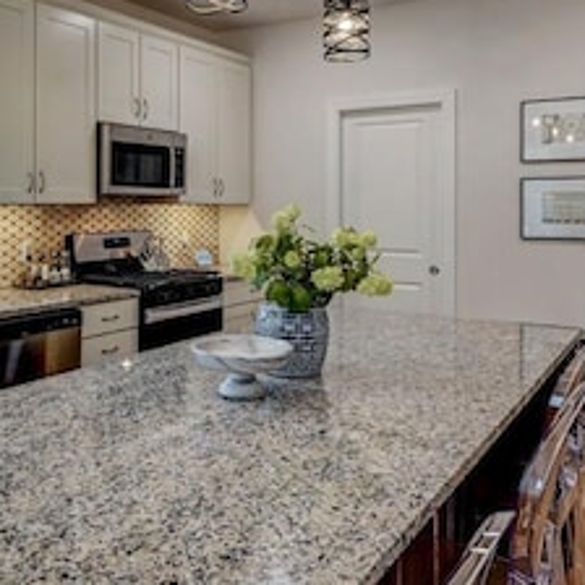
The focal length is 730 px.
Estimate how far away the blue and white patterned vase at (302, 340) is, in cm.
196.5
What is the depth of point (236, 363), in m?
1.779
